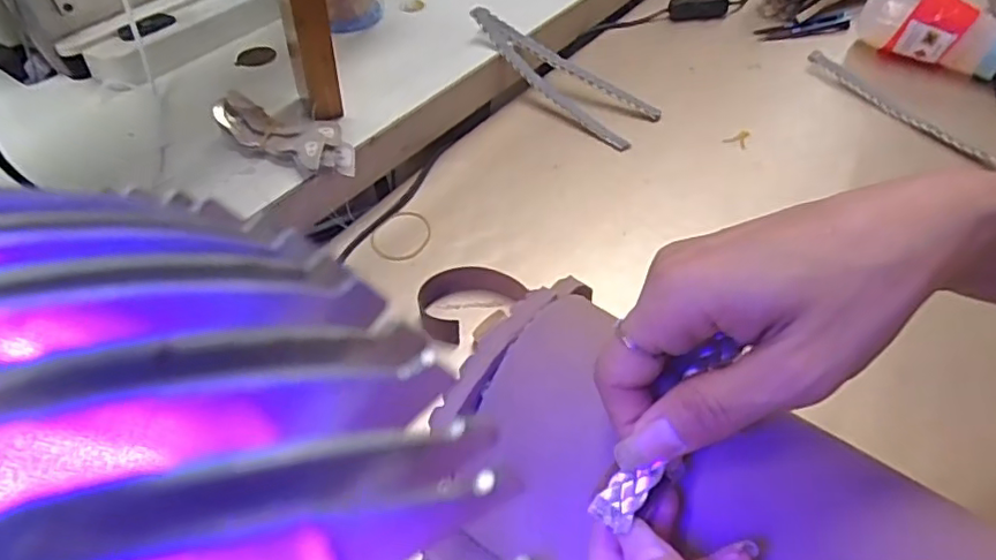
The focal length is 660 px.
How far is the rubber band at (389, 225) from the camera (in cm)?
48.2
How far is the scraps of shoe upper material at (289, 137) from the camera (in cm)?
49.6
